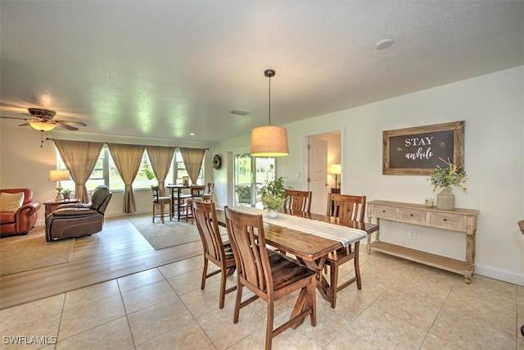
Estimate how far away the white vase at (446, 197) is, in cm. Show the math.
Endpoints: (446, 186), (446, 210)
Real span ≈ 28.5 cm
Span in pixels = 210 - 186 = 24 px
Focal length ≈ 210 px
Depth = focal length × real span / span in pixels = 210 × 28.5 / 24 = 249.4 cm
